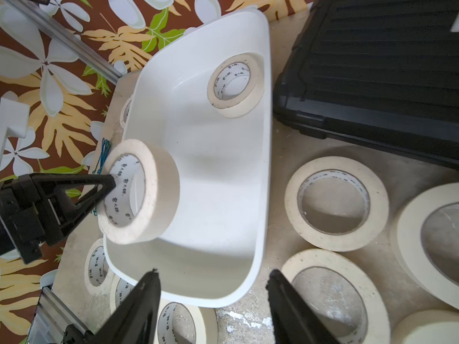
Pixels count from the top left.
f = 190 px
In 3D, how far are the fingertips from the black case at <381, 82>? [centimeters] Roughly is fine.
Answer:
27 cm
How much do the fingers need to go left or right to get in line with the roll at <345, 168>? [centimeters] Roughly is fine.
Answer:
17 cm right
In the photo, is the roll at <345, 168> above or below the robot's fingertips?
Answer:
above
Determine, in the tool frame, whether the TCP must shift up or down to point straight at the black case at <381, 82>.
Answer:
up
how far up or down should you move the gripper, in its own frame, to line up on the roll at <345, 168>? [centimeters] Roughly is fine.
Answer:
2 cm down
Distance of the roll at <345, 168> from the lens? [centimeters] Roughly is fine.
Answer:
25 cm
